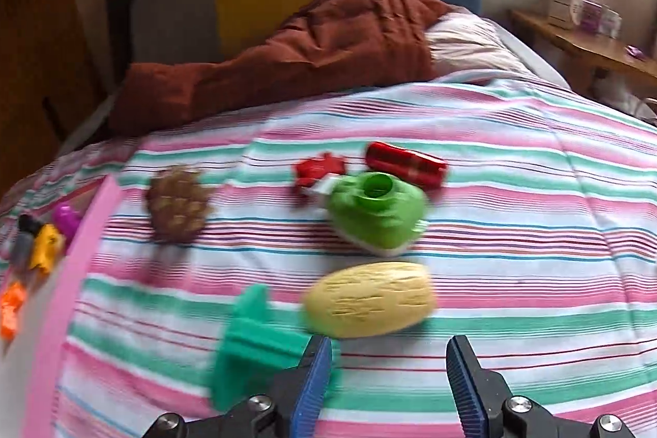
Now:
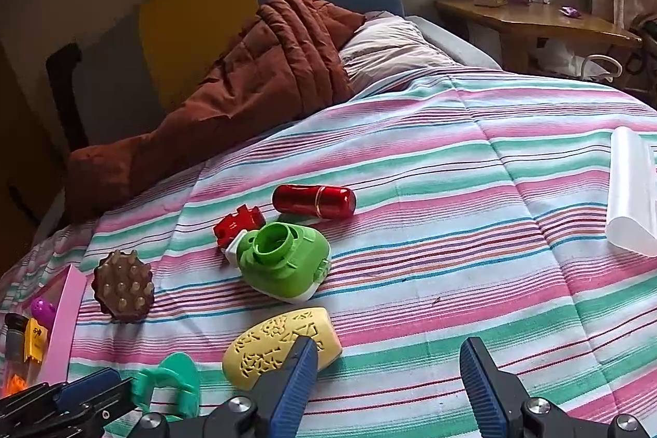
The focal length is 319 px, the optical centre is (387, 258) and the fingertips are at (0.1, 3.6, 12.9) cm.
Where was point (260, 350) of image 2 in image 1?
[353, 295]
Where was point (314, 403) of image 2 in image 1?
[397, 359]
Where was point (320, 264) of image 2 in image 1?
[415, 224]
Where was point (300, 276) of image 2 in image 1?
[400, 230]
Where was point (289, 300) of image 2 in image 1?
[378, 251]
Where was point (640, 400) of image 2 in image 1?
out of view
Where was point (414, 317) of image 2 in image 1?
[499, 293]
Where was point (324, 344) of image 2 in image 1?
[425, 299]
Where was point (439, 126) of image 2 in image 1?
[521, 127]
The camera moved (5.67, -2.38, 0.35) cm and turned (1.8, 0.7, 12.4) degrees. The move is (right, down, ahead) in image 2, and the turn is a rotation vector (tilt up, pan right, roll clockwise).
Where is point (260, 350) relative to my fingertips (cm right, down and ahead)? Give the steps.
Match in image 1: (353, 295)
Lens distortion: too large to triangulate
Depth by eye: about 16.2 cm
Right of the camera: about -7.0 cm
Down from the camera: about 5.1 cm
From the fingertips = (right, down, depth) - fingertips = (-7.0, 5.1, 16.2) - (0.1, 3.6, 12.9) = (-7.1, 1.5, 3.3) cm
Is that point where the fingertips would close? no
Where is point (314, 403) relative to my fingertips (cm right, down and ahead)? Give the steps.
Match in image 1: (397, 359)
Lens distortion: too large to triangulate
Depth by eye: about 16.6 cm
Right of the camera: about -4.2 cm
Down from the camera: about 8.3 cm
From the fingertips = (right, down, depth) - fingertips = (-4.2, 8.3, 16.6) - (0.1, 3.6, 12.9) = (-4.3, 4.7, 3.7) cm
Is that point where the fingertips would close? no
